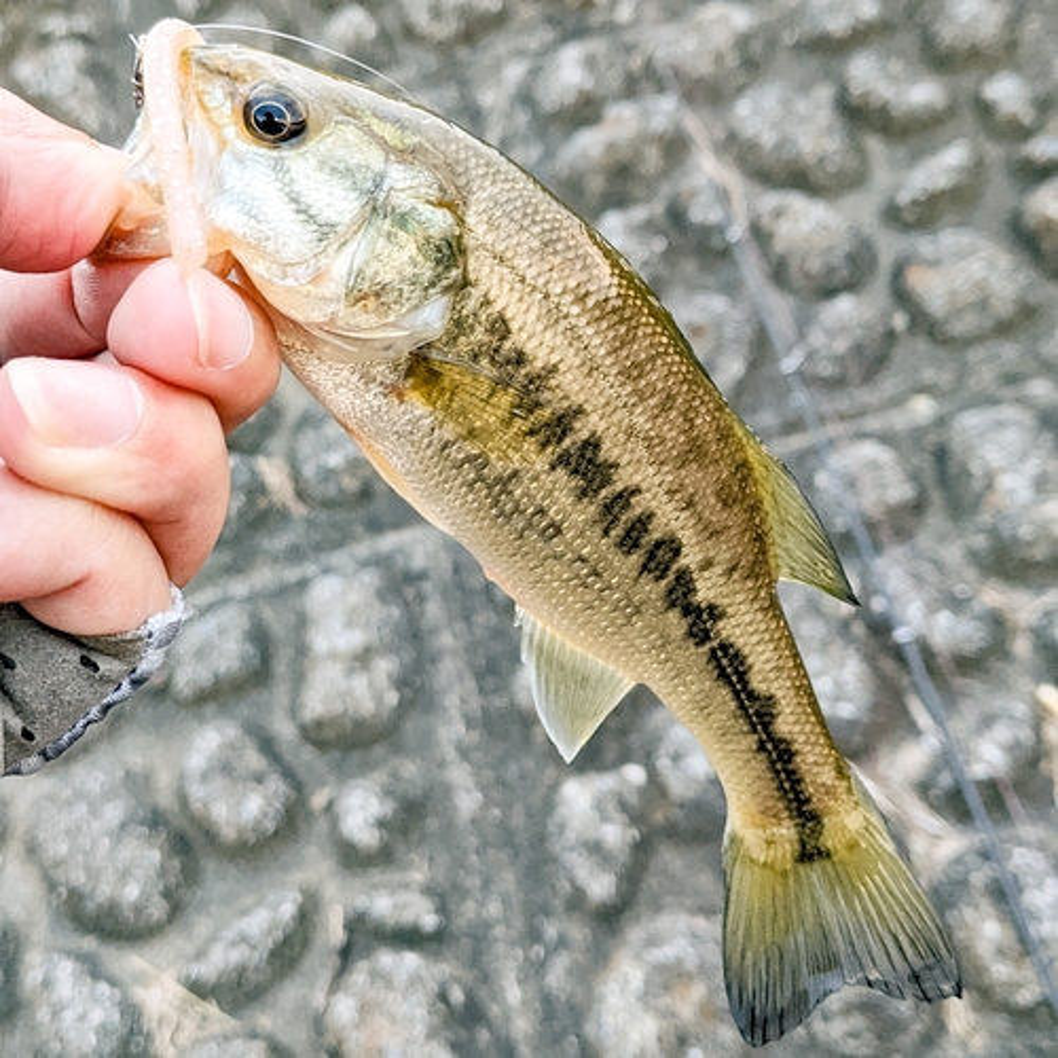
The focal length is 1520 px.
(1) Please, the length of the wet stone near (354, 661)?
Solution: 12.0 cm
(2) Checking: how far is the wet stone near (354, 661) from my camera right now?
Solution: 102.3 cm
(3) the wet stone near (354, 661), width
Solution: 7.3 cm
